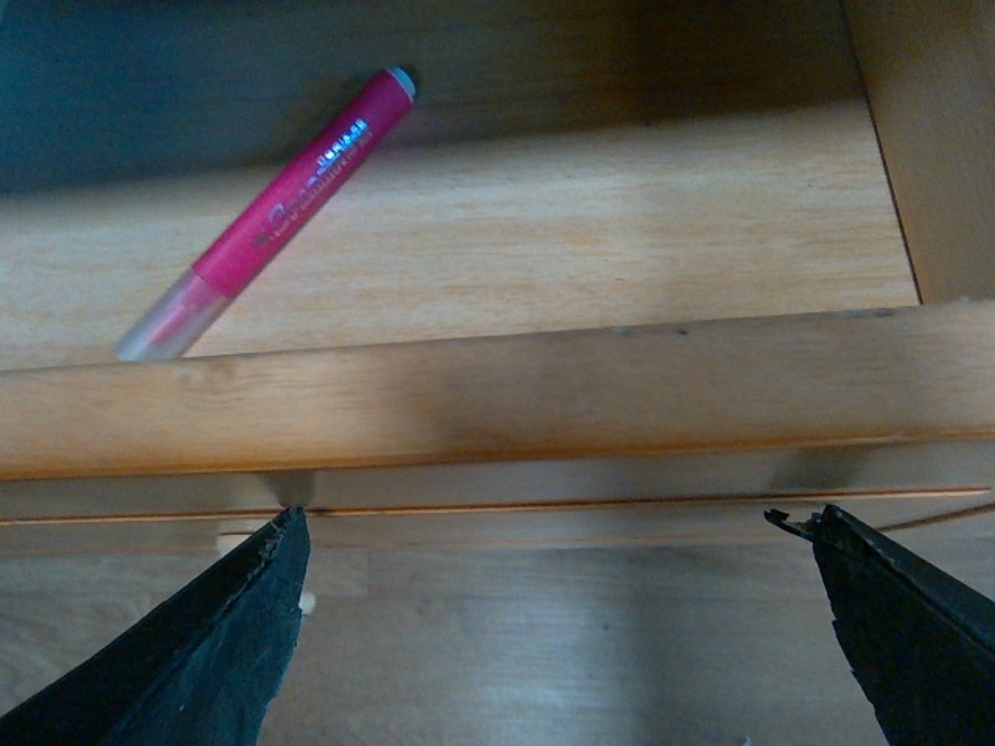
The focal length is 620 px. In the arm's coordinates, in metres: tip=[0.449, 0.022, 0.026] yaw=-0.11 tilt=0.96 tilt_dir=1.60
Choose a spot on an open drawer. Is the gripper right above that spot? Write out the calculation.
Open drawer: at (467, 406)
Spot straight below the gripper: (547, 519)
Error right in the image ≈ -0.005 m
Error up in the image ≈ 0.007 m
Image right, in the arm's axes = (cos(yaw), sin(yaw)) = (cos(-0.11), sin(-0.11)) = (0.994, -0.110)
Image up, in the arm's axes = (-sin(yaw), cos(yaw)) = (0.110, 0.994)
Move = error right · image right + error up · image up = -0.005 · (0.994, -0.110) + 0.007 · (0.110, 0.994) = (-0.004, 0.008) m
Target = tip + move = (0.449, 0.022) + (-0.004, 0.008) = (0.445, 0.030) m
Distance to move = √((-0.004)² + 0.008²) = 0.009 m
Lined up (within 0.02 m)? 0.009 < 0.02, so yes
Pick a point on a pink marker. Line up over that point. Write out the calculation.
Pink marker: at (274, 216)
Spot straight below the gripper: (547, 519)
Error right in the image ≈ -0.088 m
Error up in the image ≈ 0.106 m
Image right, in the arm's axes = (cos(yaw), sin(yaw)) = (cos(-0.11), sin(-0.11)) = (0.994, -0.110)
Image up, in the arm's axes = (-sin(yaw), cos(yaw)) = (0.110, 0.994)
Move = error right · image right + error up · image up = -0.088 · (0.994, -0.110) + 0.106 · (0.110, 0.994) = (-0.076, 0.115) m
Target = tip + move = (0.449, 0.022) + (-0.076, 0.115) = (0.373, 0.137) m
Distance to move = √((-0.076)² + 0.115²) = 0.138 m
Lined up to begin with (within 0.02 m)? 0.138 ≥ 0.02, so no
